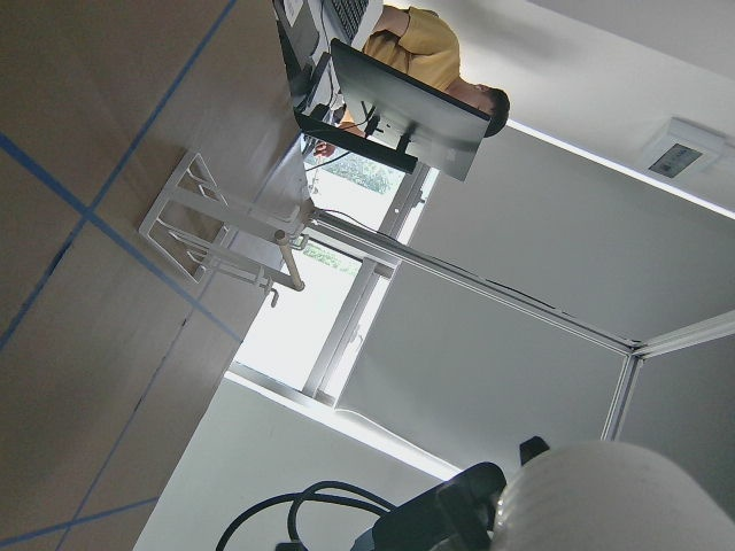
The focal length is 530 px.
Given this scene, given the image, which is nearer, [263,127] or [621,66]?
[263,127]

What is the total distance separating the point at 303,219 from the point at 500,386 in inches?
60.06

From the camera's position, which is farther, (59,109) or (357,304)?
(357,304)

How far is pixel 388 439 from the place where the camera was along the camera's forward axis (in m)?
2.469

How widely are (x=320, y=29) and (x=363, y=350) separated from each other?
1628 mm

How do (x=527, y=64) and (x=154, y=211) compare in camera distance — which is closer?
(x=154, y=211)

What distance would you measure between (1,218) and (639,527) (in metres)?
0.519

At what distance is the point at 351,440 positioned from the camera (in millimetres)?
2369

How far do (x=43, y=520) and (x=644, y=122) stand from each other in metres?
2.612

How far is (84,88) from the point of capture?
0.493 metres

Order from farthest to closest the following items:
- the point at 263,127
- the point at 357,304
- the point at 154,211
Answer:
the point at 357,304 > the point at 263,127 > the point at 154,211

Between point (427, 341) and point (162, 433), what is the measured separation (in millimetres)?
1663

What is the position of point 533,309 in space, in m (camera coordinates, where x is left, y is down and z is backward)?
(-0.419, 0.078, -1.356)

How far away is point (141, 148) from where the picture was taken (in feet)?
2.016

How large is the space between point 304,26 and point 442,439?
1.948 metres

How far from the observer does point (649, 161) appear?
2519 millimetres

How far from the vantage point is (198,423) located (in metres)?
1.259

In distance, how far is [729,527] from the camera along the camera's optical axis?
182 mm

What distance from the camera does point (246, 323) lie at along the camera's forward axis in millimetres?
1294

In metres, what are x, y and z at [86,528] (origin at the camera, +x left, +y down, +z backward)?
(0.482, 0.428, -0.910)

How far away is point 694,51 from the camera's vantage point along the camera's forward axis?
1.988 m

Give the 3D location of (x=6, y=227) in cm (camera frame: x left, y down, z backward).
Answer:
(32.2, -4.5, -47.4)

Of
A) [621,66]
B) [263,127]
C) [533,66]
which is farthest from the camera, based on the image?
[533,66]
